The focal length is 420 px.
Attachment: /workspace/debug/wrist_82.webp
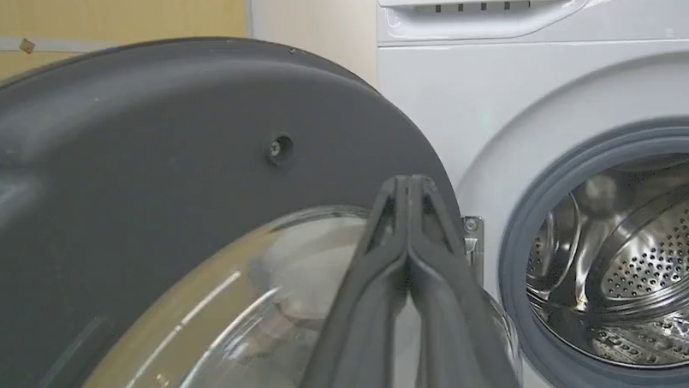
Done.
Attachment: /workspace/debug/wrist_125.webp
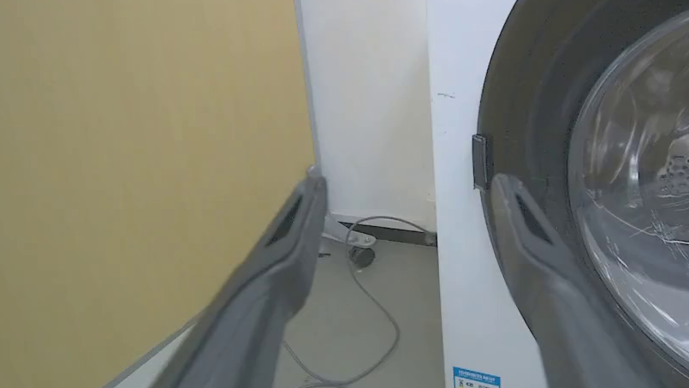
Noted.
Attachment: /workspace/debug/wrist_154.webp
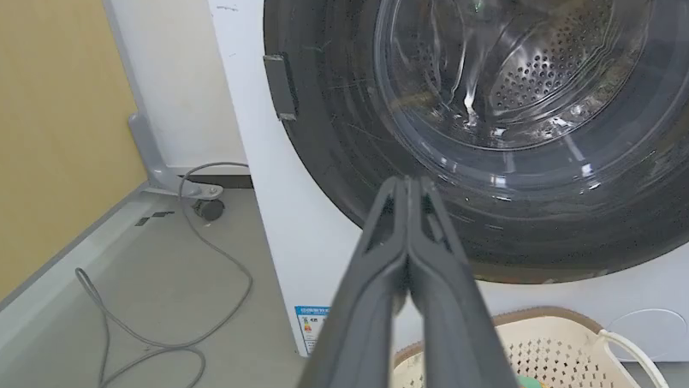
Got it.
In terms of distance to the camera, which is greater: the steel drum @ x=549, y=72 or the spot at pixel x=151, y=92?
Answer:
Checking the steel drum @ x=549, y=72 against the spot at pixel x=151, y=92, the farther from the camera turns out to be the spot at pixel x=151, y=92.
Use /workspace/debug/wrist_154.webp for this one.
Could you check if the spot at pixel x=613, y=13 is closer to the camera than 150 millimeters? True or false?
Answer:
False
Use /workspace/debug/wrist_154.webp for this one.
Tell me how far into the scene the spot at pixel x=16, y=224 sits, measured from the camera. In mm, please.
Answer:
From where the picture was taken, the spot at pixel x=16, y=224 is about 861 millimeters away.
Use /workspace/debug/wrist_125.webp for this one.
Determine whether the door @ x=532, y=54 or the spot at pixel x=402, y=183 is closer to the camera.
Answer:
Of the door @ x=532, y=54 and the spot at pixel x=402, y=183, the shallower in depth is the door @ x=532, y=54.
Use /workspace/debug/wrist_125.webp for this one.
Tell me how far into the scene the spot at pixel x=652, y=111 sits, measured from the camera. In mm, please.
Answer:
The depth of the spot at pixel x=652, y=111 is 383 millimeters.
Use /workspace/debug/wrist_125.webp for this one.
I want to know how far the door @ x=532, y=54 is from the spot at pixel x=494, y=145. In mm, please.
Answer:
Taking depth into account, the door @ x=532, y=54 and the spot at pixel x=494, y=145 are 98 millimeters apart.
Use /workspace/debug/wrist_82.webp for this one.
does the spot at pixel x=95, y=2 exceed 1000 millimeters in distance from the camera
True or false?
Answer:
False
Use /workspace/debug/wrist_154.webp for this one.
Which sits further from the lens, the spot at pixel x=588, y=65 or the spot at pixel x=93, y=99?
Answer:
Between the spot at pixel x=93, y=99 and the spot at pixel x=588, y=65, the object deeper in the scene is the spot at pixel x=93, y=99.
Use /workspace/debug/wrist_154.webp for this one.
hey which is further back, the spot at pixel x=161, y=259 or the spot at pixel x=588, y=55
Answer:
Given the spot at pixel x=161, y=259 and the spot at pixel x=588, y=55, the farther one from the lens is the spot at pixel x=161, y=259.
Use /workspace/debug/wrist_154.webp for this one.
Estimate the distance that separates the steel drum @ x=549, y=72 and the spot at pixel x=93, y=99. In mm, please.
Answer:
Straight-line distance, the steel drum @ x=549, y=72 to the spot at pixel x=93, y=99: 948 millimeters.
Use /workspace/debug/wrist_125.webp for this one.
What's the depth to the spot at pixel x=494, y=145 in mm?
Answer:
The estimated depth of the spot at pixel x=494, y=145 from the camera is 414 millimeters.
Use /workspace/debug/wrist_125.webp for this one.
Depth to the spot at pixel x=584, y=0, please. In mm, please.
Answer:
The spot at pixel x=584, y=0 sits 323 millimeters from the camera.
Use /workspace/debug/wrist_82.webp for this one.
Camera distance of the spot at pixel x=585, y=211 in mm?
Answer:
The camera is separated from the spot at pixel x=585, y=211 by 724 millimeters.
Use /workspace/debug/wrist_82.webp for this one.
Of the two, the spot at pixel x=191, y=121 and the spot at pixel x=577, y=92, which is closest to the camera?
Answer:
Between the spot at pixel x=191, y=121 and the spot at pixel x=577, y=92, the one that comes first in depth is the spot at pixel x=191, y=121.
